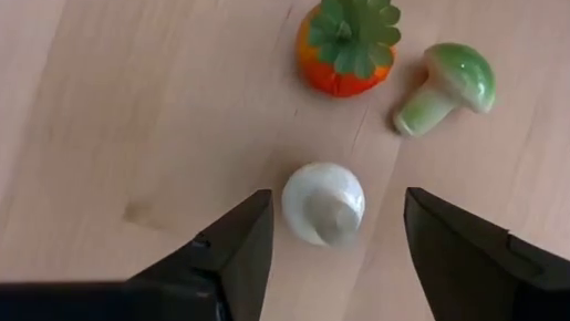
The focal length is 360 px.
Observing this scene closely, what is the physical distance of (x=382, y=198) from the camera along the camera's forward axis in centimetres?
14.3

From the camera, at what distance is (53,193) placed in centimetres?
14.5

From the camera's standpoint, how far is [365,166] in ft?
0.47

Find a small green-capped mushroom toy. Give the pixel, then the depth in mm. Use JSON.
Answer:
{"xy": [447, 87], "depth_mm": 119}

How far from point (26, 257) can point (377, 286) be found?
140 millimetres

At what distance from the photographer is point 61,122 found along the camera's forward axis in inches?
5.65

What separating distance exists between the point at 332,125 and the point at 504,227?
81mm

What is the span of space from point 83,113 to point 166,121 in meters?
0.03

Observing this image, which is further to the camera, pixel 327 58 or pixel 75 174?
pixel 75 174

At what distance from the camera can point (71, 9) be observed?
0.14 metres

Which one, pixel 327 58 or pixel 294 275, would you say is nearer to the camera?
pixel 327 58

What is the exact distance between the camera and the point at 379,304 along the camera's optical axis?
145 mm

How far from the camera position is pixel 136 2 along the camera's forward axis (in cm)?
14.1

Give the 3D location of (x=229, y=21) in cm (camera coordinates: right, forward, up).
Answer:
(-2.2, 14.0, 5.5)

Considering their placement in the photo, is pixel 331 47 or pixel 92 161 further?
pixel 92 161

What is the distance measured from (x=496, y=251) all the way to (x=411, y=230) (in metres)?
0.03

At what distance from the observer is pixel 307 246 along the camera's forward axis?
5.68 inches

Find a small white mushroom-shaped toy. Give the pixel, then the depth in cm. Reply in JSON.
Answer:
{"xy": [323, 203], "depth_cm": 12.3}

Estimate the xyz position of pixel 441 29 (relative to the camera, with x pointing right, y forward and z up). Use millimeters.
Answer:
(62, 139, 52)
